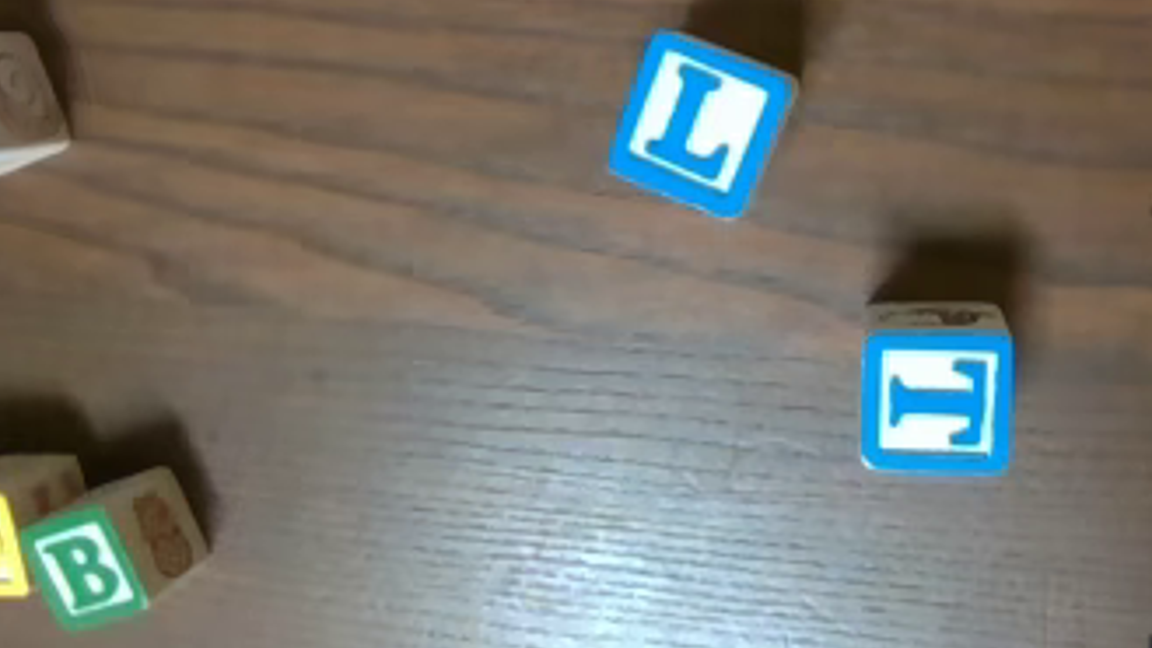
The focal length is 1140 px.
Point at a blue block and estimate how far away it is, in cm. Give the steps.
Pixel: (712, 99)
Opposite edges: (674, 197), (729, 53)
Size in the image = sqrt((729 - 674)^2 + (197 - 53)^2) = 154 px
Real size ≈ 3.0 cm
Distance = focal length * real size / size in the image = 1140 * 3.0 / 154 = 22.2 cm
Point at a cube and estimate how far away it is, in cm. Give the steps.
Pixel: (936, 345)
Opposite edges: (938, 306), (938, 474)
Size in the image = 474 - 306 = 168 px
Real size ≈ 3.5 cm
Distance = focal length * real size / size in the image = 1140 * 3.5 / 168 = 23.8 cm
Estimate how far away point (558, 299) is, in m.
0.28
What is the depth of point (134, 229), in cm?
29.8
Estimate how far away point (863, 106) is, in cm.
25.1
